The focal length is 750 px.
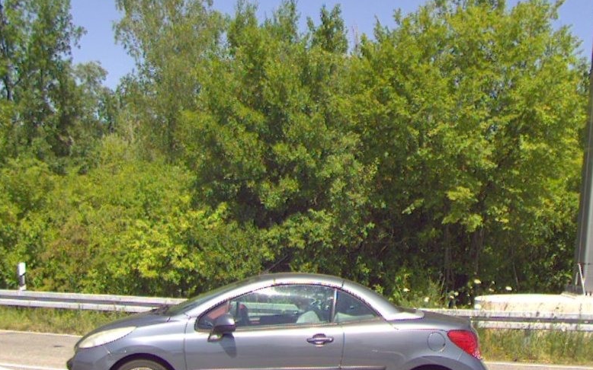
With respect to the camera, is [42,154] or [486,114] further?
[42,154]

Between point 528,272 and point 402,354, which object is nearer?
point 402,354

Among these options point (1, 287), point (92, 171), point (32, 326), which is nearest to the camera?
point (32, 326)

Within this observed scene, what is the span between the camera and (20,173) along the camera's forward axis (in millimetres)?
20306

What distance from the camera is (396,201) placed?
19.8 metres

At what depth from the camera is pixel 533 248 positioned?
71.0 ft

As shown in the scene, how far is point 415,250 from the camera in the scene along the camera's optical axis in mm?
19210

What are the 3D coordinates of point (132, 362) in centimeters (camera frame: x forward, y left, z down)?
(653, 146, 152)

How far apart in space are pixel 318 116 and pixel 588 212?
5.90m

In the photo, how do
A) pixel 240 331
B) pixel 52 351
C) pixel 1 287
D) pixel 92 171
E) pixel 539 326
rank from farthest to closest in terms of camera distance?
pixel 92 171
pixel 1 287
pixel 539 326
pixel 52 351
pixel 240 331

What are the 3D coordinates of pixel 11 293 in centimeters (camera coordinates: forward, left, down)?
(1564, 604, 221)

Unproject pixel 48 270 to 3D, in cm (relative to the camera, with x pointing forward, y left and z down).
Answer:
(1835, 616, 204)

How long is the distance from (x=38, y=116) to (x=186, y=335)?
19825mm

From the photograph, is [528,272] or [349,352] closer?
[349,352]

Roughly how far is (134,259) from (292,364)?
35.9 ft

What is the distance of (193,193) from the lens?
17.4m

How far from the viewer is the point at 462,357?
21.4 ft

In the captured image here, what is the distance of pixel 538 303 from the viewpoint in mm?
14897

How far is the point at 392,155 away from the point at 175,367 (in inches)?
428

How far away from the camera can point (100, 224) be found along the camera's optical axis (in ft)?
60.2

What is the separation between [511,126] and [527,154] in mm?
2270

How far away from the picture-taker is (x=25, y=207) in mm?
20209

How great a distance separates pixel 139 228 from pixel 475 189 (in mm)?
8151
